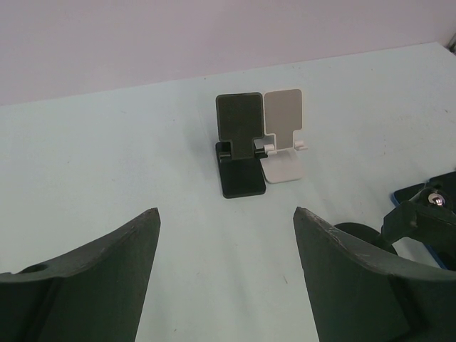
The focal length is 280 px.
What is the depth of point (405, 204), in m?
0.224
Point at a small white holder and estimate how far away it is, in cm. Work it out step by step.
Location: (282, 167)
Edge pixels: (284, 90), (284, 181)
Span in the image = 181 − 90 = 91 px
Real span ≈ 14.4 cm
Depth = focal length × real span ÷ span in the image = 280 × 14.4 ÷ 91 = 44.3 cm
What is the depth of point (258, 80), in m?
0.616
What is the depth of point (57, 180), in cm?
45.4
